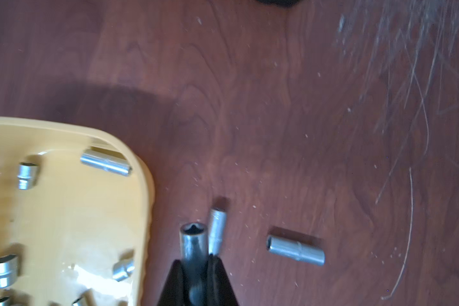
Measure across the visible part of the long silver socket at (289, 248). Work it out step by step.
Real size ≈ 5.1 cm
Endpoints: (266, 241), (324, 259)
Apparent size = √((324 - 266)² + (259 - 241)²) = 61 px
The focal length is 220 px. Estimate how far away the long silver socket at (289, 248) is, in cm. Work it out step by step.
Depth = focal length · real size / apparent size = 220 · 5.1 / 61 = 18.4 cm
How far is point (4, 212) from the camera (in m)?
0.21
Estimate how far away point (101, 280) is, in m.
0.21
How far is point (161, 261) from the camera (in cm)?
20.9
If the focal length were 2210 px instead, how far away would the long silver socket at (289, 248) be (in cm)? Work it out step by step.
Depth = focal length · real size / apparent size = 2210 · 5.1 / 61 = 184.8 cm
